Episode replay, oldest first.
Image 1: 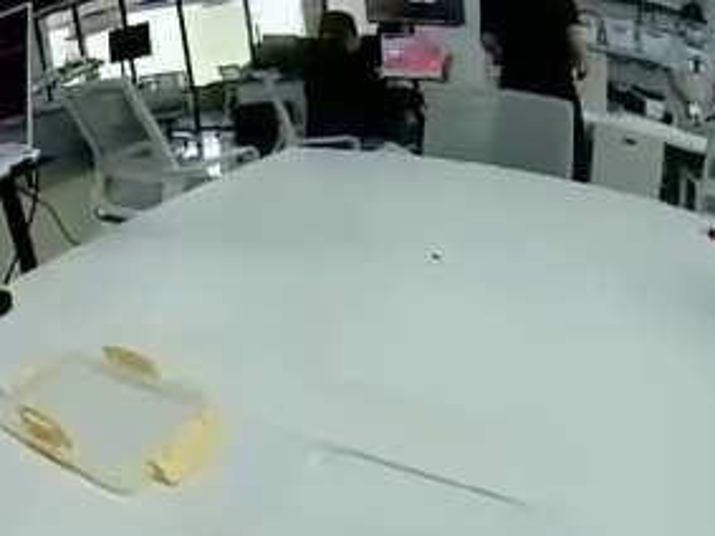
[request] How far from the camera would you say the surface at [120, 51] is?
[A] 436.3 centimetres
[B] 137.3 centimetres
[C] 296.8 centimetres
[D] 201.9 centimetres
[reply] A
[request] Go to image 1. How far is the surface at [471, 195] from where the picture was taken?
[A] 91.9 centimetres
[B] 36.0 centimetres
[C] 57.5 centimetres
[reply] A
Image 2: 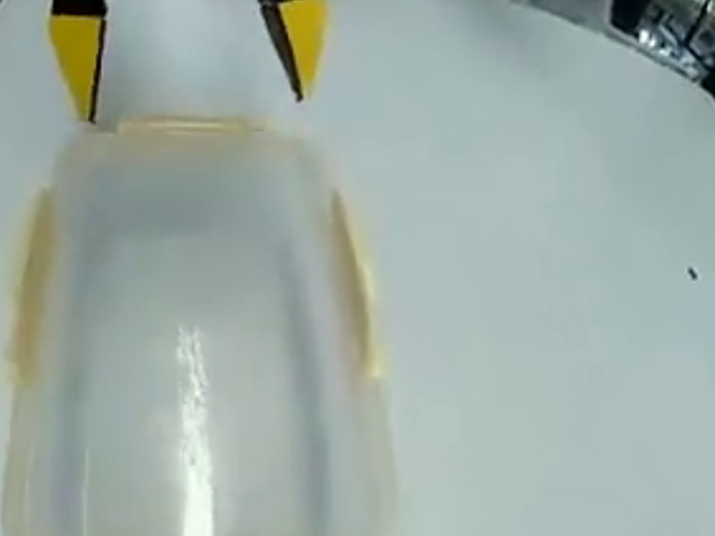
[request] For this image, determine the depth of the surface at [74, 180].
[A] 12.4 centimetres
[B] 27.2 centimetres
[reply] B
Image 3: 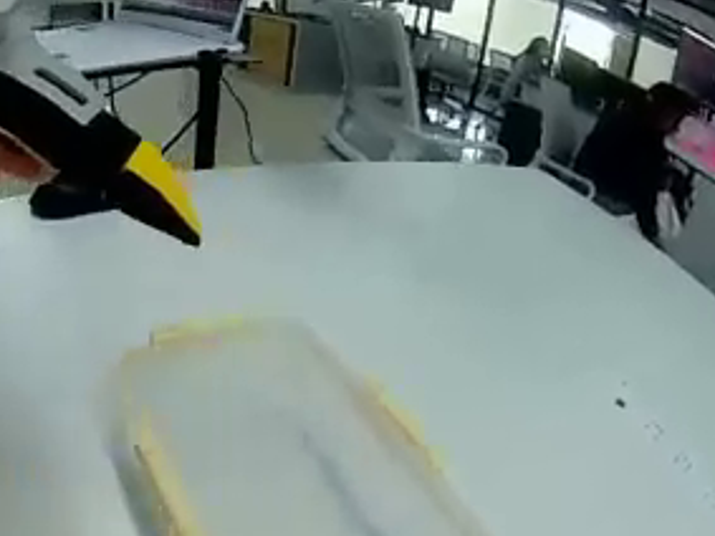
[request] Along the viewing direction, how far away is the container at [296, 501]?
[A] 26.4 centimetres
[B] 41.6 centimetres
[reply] A
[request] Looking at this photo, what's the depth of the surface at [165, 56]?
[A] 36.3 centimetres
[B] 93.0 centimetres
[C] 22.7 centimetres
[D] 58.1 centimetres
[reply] D
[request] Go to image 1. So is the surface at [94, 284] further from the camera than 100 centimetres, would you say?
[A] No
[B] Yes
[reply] A
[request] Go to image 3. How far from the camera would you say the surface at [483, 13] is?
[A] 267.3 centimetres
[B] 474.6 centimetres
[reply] B
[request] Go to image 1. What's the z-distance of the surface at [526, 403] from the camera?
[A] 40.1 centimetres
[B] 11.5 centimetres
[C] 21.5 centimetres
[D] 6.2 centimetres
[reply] A
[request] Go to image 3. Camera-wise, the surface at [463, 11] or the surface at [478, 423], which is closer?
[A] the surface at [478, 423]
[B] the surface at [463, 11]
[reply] A
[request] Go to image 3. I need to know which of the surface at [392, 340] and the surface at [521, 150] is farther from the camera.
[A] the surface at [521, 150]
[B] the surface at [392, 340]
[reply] A
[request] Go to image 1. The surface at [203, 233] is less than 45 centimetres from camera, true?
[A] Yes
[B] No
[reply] B
